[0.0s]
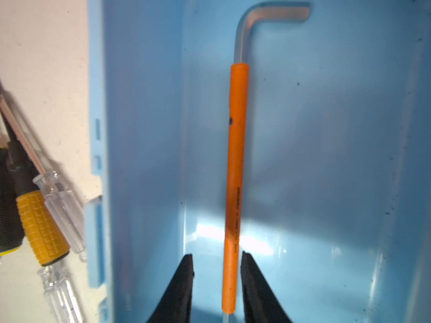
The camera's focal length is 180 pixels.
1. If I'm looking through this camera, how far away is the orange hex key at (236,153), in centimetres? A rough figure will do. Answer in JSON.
{"value_cm": 12}
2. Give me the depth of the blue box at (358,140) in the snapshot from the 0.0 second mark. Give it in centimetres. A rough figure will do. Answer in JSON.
{"value_cm": 11}
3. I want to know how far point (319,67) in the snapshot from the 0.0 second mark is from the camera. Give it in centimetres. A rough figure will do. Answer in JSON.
{"value_cm": 11}
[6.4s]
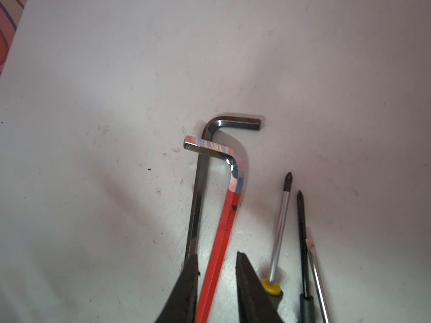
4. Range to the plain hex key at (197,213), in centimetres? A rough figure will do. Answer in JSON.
{"value_cm": 15}
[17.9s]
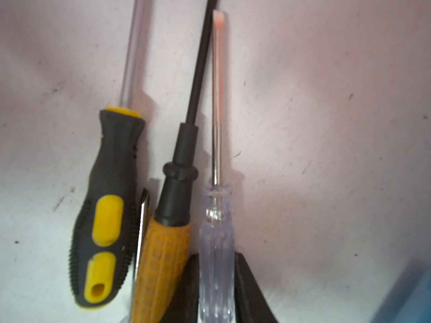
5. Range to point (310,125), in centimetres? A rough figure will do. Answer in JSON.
{"value_cm": 9}
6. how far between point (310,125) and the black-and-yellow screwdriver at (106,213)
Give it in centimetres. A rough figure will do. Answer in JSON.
{"value_cm": 10}
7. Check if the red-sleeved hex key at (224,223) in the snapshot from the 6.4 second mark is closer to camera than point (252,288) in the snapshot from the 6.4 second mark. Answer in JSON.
{"value": false}
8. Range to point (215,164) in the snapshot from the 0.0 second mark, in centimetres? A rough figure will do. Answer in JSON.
{"value_cm": 13}
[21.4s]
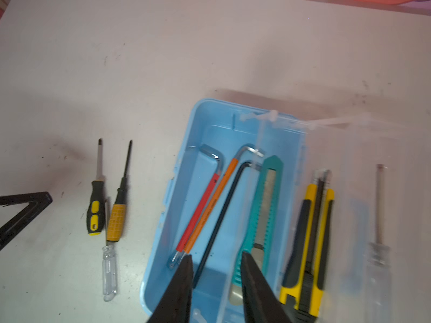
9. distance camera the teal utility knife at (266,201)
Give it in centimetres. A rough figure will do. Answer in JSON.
{"value_cm": 21}
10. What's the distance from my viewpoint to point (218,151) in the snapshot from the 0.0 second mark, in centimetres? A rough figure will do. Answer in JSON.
{"value_cm": 13}
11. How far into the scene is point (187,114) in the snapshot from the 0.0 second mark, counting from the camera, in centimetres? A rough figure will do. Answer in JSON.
{"value_cm": 13}
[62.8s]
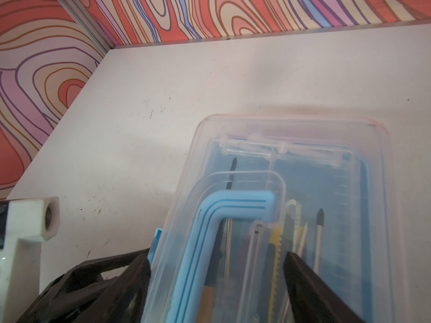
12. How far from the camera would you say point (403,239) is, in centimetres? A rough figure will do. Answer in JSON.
{"value_cm": 18}
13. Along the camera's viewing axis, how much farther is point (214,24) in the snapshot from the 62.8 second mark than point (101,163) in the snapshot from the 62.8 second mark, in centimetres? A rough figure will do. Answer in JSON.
{"value_cm": 6}
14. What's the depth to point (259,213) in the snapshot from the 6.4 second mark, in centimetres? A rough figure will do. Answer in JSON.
{"value_cm": 14}
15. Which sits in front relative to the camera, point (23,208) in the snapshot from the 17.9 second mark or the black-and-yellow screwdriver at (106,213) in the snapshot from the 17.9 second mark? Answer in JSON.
{"value": "black-and-yellow screwdriver at (106,213) in the snapshot from the 17.9 second mark"}
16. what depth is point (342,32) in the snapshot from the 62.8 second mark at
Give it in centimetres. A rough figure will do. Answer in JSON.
{"value_cm": 32}
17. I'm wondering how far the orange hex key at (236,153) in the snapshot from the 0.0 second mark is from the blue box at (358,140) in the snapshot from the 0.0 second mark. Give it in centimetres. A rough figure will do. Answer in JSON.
{"value_cm": 8}
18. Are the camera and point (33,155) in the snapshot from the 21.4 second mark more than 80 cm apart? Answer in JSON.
{"value": false}
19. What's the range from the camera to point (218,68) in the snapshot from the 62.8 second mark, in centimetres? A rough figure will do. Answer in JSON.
{"value_cm": 38}
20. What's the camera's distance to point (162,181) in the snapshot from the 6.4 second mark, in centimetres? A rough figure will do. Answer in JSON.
{"value_cm": 16}
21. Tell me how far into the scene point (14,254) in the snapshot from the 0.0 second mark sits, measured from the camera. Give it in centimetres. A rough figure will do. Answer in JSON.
{"value_cm": 17}
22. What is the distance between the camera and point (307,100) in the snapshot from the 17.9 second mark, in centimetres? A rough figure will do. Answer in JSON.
{"value_cm": 9}
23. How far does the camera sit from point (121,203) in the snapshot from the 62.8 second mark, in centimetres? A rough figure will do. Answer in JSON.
{"value_cm": 31}
